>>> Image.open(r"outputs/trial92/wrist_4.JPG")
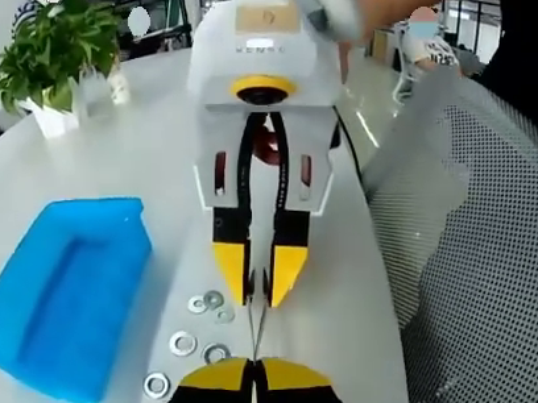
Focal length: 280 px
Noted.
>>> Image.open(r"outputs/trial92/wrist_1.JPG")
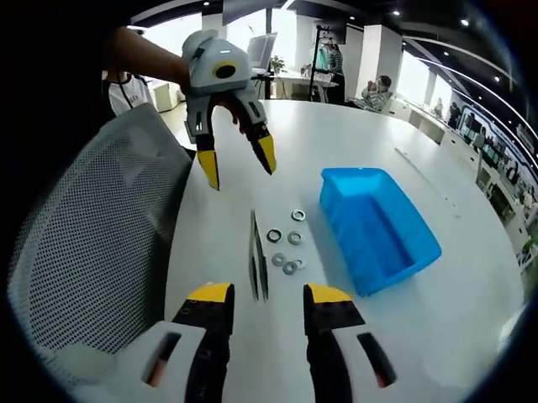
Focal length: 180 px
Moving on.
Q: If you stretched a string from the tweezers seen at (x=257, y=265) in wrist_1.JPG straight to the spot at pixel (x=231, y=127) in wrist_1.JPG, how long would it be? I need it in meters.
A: 0.398
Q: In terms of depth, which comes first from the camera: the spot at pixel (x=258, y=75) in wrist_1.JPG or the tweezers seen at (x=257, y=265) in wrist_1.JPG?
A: tweezers seen at (x=257, y=265) in wrist_1.JPG
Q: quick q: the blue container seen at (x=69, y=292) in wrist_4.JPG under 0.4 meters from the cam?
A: yes
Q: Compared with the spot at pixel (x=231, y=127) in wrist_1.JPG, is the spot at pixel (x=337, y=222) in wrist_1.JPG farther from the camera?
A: no
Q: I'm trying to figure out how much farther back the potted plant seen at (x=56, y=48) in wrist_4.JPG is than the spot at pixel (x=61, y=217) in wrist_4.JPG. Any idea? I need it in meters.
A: 0.142
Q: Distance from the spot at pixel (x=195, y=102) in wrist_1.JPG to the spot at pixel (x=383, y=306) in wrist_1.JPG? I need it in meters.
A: 0.336
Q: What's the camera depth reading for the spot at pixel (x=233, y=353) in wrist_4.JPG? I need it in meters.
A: 0.167
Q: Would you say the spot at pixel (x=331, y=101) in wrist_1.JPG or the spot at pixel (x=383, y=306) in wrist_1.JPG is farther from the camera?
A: spot at pixel (x=331, y=101) in wrist_1.JPG
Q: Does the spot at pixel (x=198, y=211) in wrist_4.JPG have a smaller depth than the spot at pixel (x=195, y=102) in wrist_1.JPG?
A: no
